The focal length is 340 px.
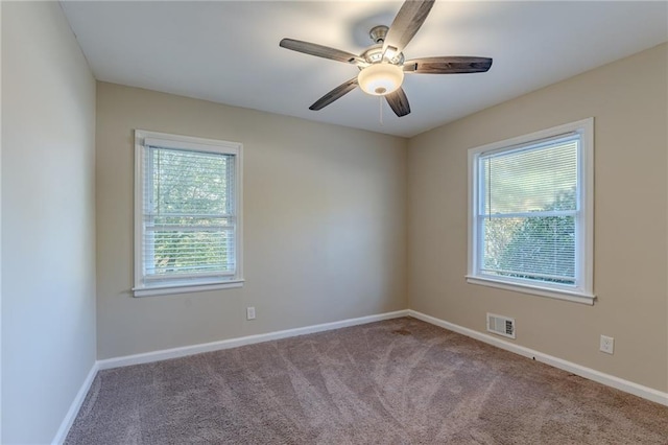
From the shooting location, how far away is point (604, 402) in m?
2.29

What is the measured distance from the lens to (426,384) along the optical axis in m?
2.57

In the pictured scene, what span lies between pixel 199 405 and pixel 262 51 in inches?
98.5

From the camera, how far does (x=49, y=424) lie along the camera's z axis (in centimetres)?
174

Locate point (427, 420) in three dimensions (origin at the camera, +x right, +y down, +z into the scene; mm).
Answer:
(586, 1241, 2107)

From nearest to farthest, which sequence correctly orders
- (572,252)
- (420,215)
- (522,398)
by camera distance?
1. (522,398)
2. (572,252)
3. (420,215)

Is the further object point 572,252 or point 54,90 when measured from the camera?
point 572,252

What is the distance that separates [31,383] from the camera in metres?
1.53

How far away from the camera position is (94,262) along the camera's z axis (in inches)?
110

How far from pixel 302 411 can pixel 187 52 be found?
103 inches

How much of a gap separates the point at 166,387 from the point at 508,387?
2.59m

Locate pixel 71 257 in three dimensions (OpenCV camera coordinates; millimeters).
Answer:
(-1687, 225, 2158)

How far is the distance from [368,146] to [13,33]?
3.42m

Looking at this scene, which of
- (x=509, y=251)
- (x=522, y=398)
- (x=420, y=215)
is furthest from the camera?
(x=420, y=215)

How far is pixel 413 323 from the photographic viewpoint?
13.6 feet

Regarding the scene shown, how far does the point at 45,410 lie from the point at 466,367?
287cm

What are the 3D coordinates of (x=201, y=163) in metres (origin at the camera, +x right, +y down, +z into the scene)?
(-1.29, -0.58, 3.29)

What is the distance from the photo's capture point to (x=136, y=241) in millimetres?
2961

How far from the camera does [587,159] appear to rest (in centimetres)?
268

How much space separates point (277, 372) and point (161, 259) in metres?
1.47

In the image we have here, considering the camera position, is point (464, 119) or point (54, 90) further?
point (464, 119)

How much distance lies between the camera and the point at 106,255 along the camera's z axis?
2.87m

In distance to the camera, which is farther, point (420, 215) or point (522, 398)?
point (420, 215)
